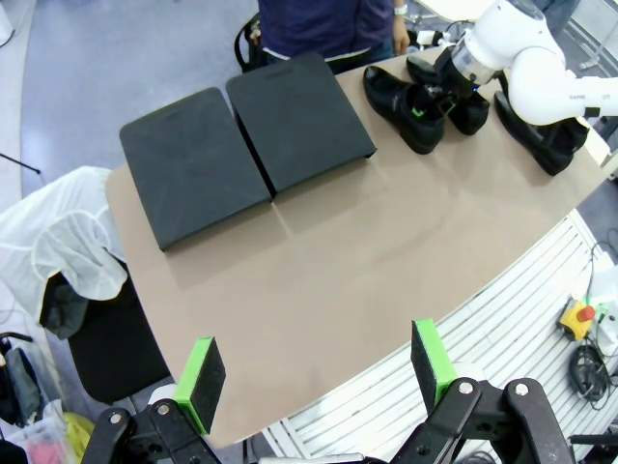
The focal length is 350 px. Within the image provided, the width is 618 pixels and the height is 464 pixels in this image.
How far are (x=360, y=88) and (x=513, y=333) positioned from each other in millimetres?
695

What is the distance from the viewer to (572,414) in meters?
0.647

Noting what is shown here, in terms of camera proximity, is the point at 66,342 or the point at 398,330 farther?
the point at 66,342

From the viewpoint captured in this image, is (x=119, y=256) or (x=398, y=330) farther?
(x=119, y=256)

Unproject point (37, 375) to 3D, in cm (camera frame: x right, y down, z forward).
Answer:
(-130.3, 64.7, 119.6)

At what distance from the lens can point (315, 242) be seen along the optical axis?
25.26 inches

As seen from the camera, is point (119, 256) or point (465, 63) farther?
point (119, 256)

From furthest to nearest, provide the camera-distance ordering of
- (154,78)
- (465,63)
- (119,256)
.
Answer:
(154,78) → (119,256) → (465,63)

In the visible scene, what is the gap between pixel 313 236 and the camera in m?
0.646

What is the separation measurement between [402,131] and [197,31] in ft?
7.444

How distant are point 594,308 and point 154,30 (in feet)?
10.190

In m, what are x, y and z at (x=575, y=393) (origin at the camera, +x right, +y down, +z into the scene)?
(0.688, 0.405, 0.664)

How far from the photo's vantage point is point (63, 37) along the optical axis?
2250 mm

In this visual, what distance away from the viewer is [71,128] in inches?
72.86

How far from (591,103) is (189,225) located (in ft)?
2.315

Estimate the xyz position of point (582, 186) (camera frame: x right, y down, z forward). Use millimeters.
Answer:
(729, -142, 739)

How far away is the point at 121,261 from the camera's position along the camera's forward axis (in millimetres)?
1007

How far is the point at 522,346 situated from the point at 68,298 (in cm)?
137.5

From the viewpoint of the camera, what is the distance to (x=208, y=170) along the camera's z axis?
590 millimetres

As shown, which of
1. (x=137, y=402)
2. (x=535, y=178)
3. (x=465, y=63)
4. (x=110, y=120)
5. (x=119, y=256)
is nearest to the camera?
(x=465, y=63)

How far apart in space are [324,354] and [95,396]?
2.885ft

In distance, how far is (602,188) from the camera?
185.2cm

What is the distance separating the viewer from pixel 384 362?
701 millimetres
